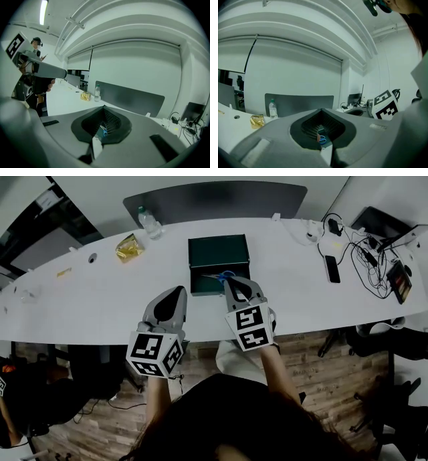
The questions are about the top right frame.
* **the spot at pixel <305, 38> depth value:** 67 cm
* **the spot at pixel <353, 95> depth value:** 109 cm
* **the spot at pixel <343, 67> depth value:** 123 cm
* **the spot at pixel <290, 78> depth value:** 72 cm
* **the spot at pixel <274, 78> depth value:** 60 cm
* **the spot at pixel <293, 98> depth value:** 50 cm
